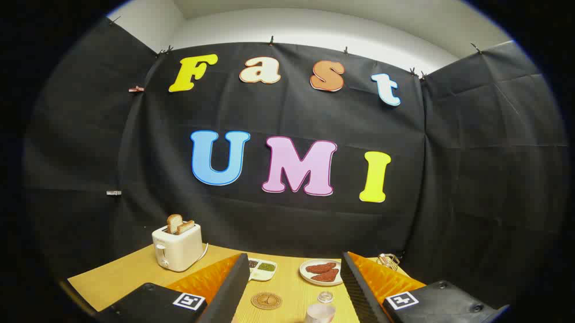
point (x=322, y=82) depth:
99.3 centimetres
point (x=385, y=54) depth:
107.9 centimetres
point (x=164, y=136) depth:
91.6 centimetres
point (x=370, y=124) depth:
96.6 centimetres
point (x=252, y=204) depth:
88.6 centimetres
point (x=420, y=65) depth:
108.0 centimetres
